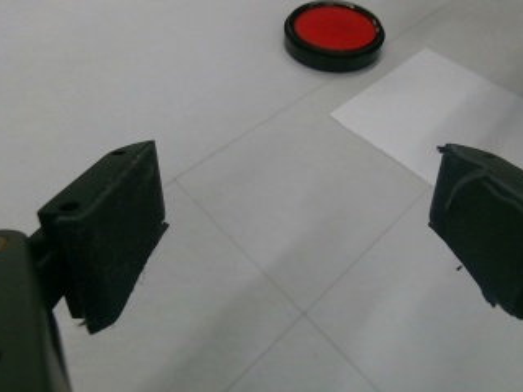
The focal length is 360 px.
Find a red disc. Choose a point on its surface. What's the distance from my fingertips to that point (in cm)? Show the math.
Where the fingertips would meet: at (290, 180), depth ≈ 10.8 cm
Red disc: at (334, 28), depth ≈ 24.2 cm
Forward = object depth − fingertip depth = 24.2 − 10.8 = 13.4 cm
Right of the fingertips ≈ 3.6 cm
Down from the fingertips ≈ -11.1 cm
Straight-line distance = √(forward² + right² + down²) = √(13.4² + 3.6² + (-11.1)²) = 17.8 cm
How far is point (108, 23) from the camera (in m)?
0.26
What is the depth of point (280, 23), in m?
0.27
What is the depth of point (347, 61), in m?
0.23
